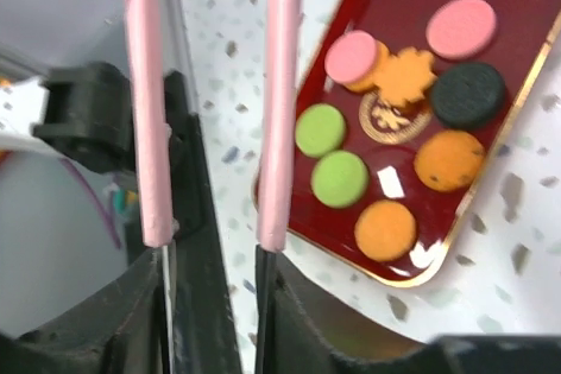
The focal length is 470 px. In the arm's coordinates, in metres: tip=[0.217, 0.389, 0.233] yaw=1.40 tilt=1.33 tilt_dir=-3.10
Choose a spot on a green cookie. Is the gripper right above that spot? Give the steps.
Green cookie: at (320, 128)
Spot straight below the gripper: (433, 313)
Gap right in the picture ≈ -0.061 m
Gap up in the picture ≈ 0.152 m
Picture right, in the arm's axes = (cos(yaw), sin(yaw)) = (cos(1.40), sin(1.40)) = (0.170, 0.985)
Picture up, in the arm's axes = (-sin(yaw), cos(yaw)) = (-0.985, 0.170)
Move = gap right × picture right + gap up × picture up = -0.061 × (0.170, 0.985) + 0.152 × (-0.985, 0.170) = (-0.160, -0.034) m
Target = tip + move = (0.217, 0.389) + (-0.160, -0.034) = (0.057, 0.355) m
Length of the move = √((-0.160)² + (-0.034)²) = 0.164 m
Lined up (within 0.02 m)? 0.164 ≥ 0.02, so no
